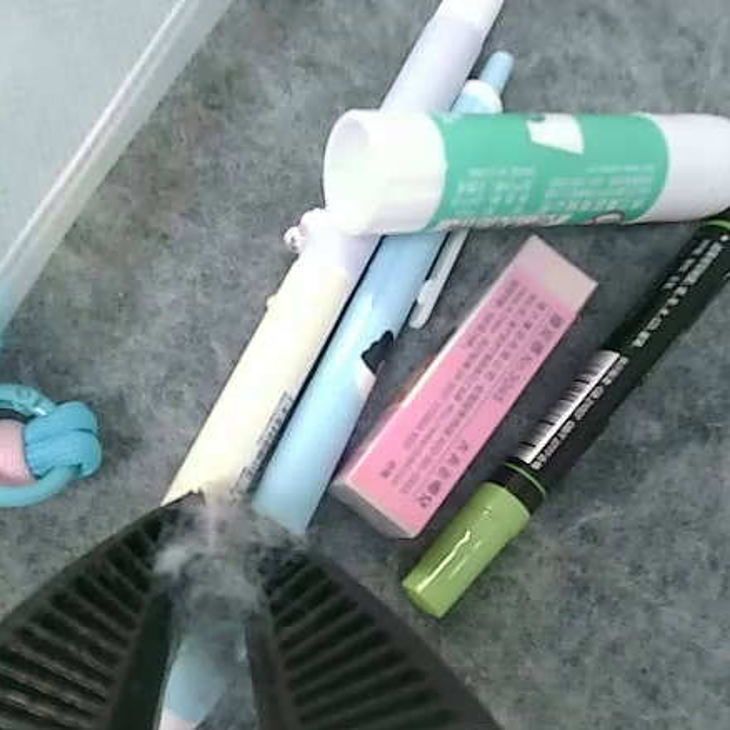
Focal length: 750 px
### More than 0.028 meters wide: is that true of the pink eraser?
No.

### How long would the pink eraser be if I held it up to a ruler (meters)? Tell me briefly.
Approximately 0.060 meters.

### Report the point-to-point distance between the glue stick at (535, 167) and the green marker at (594, 400). Give it in meters. Tell me briefly.
Estimated: 0.045 meters.

